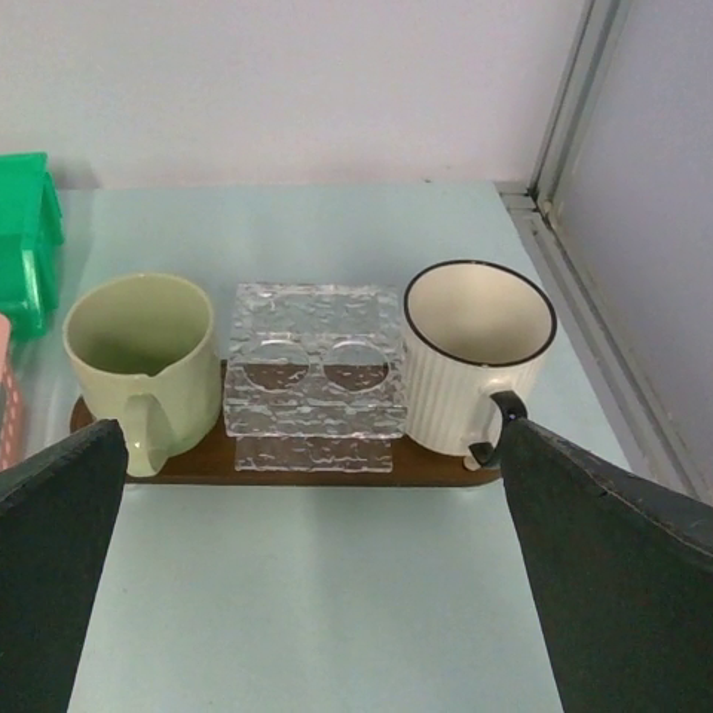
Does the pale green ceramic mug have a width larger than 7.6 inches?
no

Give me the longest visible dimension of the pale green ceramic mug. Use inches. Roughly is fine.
5 inches

